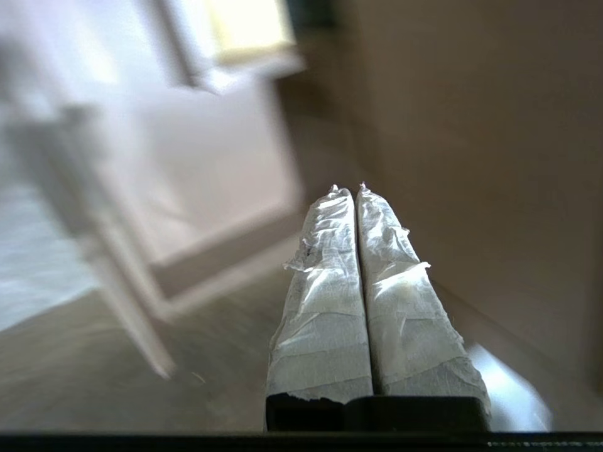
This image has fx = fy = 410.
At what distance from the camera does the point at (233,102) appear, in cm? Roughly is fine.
The z-distance from the camera to the point at (233,102) is 87 centimeters.
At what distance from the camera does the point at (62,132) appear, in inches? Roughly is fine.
The point at (62,132) is at a depth of 31 inches.
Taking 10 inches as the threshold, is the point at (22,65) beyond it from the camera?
Yes
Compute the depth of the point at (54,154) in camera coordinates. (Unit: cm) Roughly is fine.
Measured from the camera, the point at (54,154) is 79 centimeters away.
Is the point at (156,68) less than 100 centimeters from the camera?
Yes
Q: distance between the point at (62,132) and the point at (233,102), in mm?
From the point at (62,132) to the point at (233,102) it is 330 millimeters.
